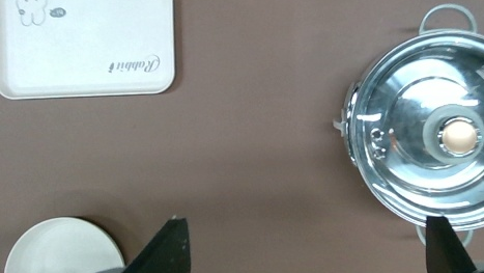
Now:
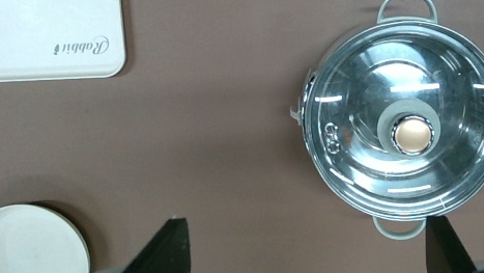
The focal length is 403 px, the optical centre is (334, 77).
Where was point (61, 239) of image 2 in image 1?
[100, 255]
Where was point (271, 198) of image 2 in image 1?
[309, 217]
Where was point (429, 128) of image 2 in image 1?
[475, 130]
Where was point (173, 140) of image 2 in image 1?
[215, 156]
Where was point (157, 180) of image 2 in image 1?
[196, 196]
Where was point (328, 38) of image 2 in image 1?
[367, 57]
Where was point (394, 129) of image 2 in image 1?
[440, 132]
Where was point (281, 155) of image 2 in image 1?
[320, 172]
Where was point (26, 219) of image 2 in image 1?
[67, 233]
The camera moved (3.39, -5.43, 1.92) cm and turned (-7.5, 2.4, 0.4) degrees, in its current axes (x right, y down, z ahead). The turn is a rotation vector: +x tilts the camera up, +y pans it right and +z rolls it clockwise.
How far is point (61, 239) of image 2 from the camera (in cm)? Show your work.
In image 1: (100, 255)
Lens distortion: small
Without the rotation = (100, 255) rotated by (7.5, -2.4, -0.4) degrees = (90, 200)
Disparity in y = 200 − 239 = -39 px
Pixels from centre = 200 − 77 = 123 px
Depth = (focal length × move down − pixels from centre × move ahead) ÷ disparity = (403 × (-5.43) − 123 × 1.92) ÷ (-39) = (-2188.29 − 236.16) ÷ (-39) = -2424.45 ÷ (-39) = 62.2 cm
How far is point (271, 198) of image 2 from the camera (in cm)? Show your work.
In image 1: (309, 217)
Lens distortion: small
Without the rotation = (309, 217) rotated by (7.5, -2.4, -0.4) degrees = (294, 161)
Disparity in y = 161 − 198 = -37 px
Pixels from centre = 161 − 77 = 84 px
Depth = (focal length × move down − pixels from centre × move ahead) ÷ disparity = (403 × (-5.43) − 84 × 1.92) ÷ (-37) = (-2188.29 − 161.28) ÷ (-37) = -2349.57 ÷ (-37) = 63.5 cm
